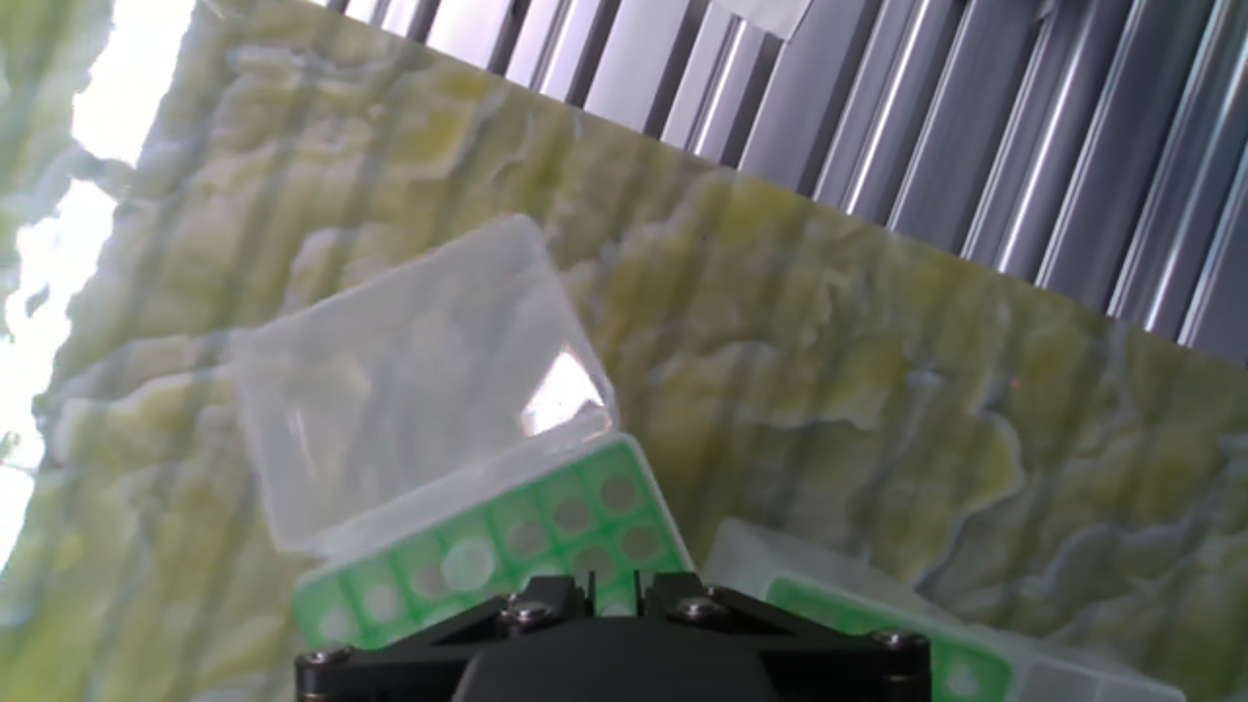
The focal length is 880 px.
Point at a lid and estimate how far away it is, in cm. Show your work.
Location: (426, 392)
Endpoints: (257, 466), (578, 321)
Apparent size = sqrt((578 - 257)^2 + (466 - 321)^2) = 352 px
Actual size: about 16.5 cm
Depth = focal length * actual size / apparent size = 880 * 16.5 / 352 = 41.2 cm
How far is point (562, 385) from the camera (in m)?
0.419
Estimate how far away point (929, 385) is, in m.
0.429
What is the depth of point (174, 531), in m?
0.412
